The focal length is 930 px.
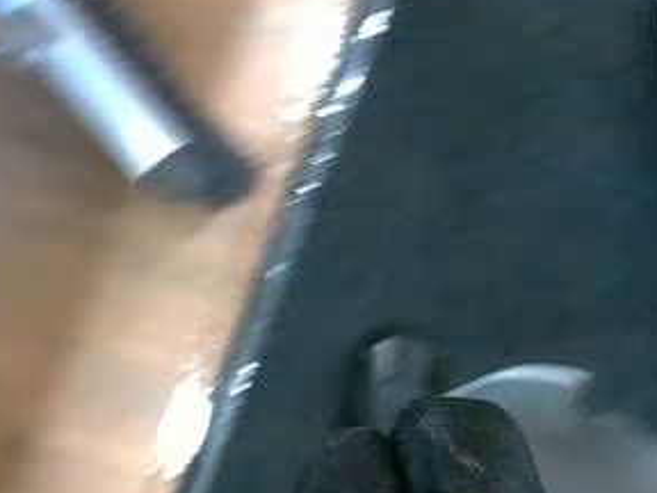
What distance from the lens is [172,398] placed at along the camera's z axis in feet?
2.10

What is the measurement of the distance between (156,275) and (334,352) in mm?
137

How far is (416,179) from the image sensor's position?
2.135 ft

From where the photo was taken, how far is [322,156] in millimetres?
661

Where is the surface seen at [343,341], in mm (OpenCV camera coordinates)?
(12, 69, 665)

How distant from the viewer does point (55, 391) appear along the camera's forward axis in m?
0.64

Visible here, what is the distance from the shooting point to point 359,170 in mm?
658

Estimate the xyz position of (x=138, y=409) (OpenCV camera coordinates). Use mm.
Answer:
(-132, 114, 640)

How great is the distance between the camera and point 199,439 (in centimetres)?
64.1

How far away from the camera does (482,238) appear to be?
0.65m

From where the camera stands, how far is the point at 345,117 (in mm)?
661

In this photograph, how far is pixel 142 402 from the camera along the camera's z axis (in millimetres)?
640

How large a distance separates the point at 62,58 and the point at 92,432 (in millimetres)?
252

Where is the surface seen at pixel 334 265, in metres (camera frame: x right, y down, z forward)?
(0.005, 0.015, 0.661)
